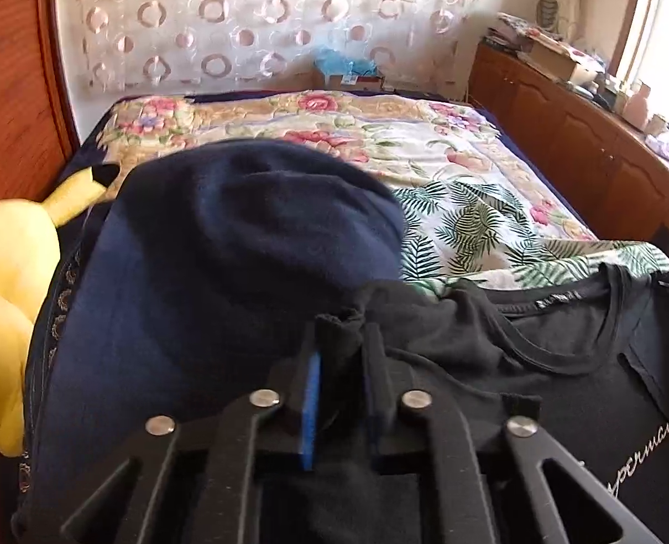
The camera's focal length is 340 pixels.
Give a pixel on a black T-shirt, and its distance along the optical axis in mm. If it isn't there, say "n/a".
x=599, y=377, 198mm
